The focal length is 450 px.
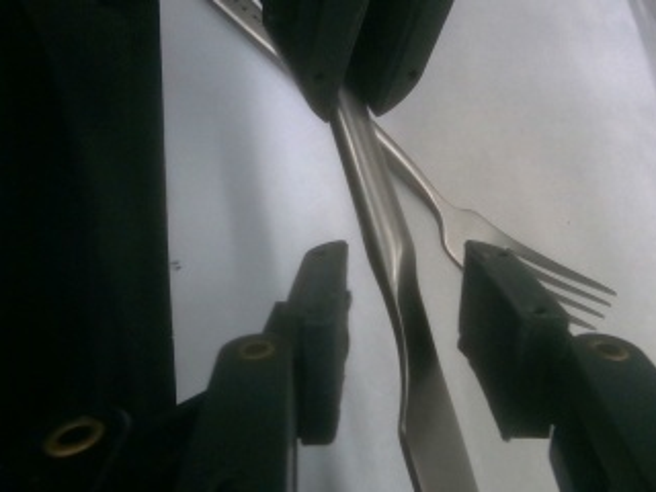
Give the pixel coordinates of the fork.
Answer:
[484,232]

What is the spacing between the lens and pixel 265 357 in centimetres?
6.7

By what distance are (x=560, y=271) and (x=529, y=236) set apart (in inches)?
0.74

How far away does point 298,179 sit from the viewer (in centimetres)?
15.5

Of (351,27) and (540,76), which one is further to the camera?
(540,76)

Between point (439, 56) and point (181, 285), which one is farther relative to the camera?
point (439, 56)

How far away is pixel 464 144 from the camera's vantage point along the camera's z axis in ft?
0.58

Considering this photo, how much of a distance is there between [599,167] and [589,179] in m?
0.01

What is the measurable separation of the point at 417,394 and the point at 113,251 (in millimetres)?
105

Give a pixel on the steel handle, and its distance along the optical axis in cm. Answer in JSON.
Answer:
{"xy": [382, 236], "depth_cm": 9.1}

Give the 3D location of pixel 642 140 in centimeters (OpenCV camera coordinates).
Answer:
(15.4, -5.2, 20.4)

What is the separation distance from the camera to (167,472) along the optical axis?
5.7cm

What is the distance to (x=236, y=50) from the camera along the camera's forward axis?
0.535 ft

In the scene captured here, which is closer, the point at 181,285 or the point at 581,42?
the point at 181,285

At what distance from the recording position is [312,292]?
0.08 meters

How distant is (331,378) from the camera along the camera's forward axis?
7.5 centimetres

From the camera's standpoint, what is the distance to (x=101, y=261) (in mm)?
142

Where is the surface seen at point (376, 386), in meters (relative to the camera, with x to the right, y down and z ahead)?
(0.016, 0.045, 0.143)

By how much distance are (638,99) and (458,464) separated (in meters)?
0.22
